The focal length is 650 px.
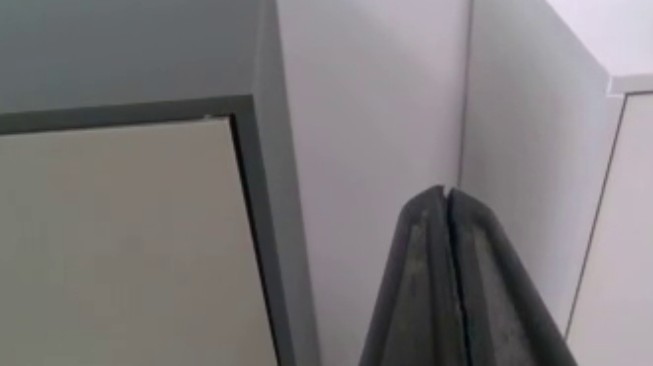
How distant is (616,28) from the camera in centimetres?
31.2

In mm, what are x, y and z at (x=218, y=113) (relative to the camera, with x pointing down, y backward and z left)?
(-29, -283, 45)

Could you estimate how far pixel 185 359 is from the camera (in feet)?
1.204

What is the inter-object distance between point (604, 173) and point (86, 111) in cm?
23.6

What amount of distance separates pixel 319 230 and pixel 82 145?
0.372 metres

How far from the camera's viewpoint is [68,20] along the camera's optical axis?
1.178ft

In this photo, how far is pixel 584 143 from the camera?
305mm

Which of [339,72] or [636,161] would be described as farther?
[339,72]

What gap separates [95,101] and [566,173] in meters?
0.229

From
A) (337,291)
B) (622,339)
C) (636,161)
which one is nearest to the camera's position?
(636,161)

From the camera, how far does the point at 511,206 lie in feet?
1.427

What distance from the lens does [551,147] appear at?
1.155 ft

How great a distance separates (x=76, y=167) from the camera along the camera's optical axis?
29.1cm

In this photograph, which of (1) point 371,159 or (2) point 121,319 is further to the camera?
(1) point 371,159

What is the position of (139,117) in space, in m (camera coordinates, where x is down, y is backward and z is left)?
(-0.026, -0.282, 0.077)

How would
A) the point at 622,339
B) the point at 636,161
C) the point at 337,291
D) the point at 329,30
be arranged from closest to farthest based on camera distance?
the point at 636,161 → the point at 622,339 → the point at 329,30 → the point at 337,291

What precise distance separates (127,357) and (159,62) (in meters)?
0.165

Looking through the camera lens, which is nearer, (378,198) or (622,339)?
(622,339)

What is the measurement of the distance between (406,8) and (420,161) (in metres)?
0.145

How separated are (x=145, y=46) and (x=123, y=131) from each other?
0.061m

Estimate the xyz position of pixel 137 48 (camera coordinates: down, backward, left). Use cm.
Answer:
(-6.3, -32.3, 8.8)

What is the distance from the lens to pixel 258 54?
31.2 cm

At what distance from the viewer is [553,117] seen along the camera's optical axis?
345 millimetres
